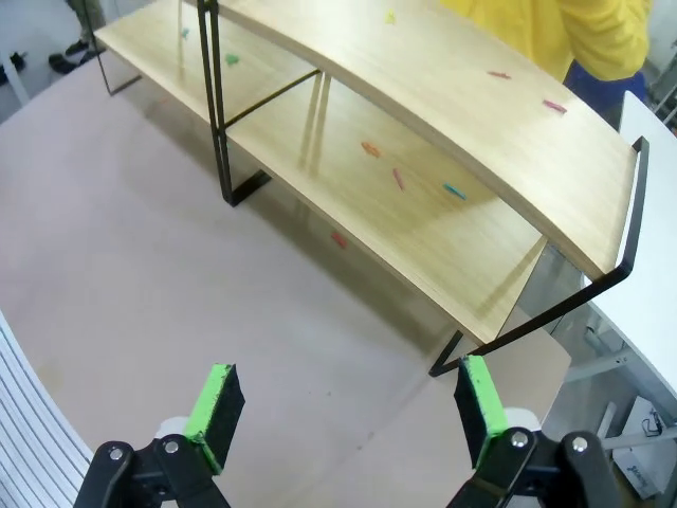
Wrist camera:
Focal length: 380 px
1. How far is the surface at (31, 89) from where the picture was taken? Roughly is fine.
Approximately 178 cm.
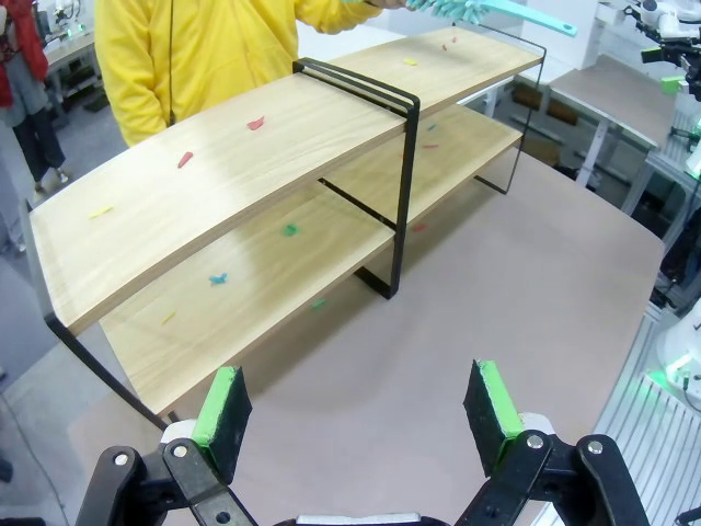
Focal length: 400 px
2. How far is the surface at (561, 52) from where the picture was taken? Roughly is fine.
Approximately 133 cm.
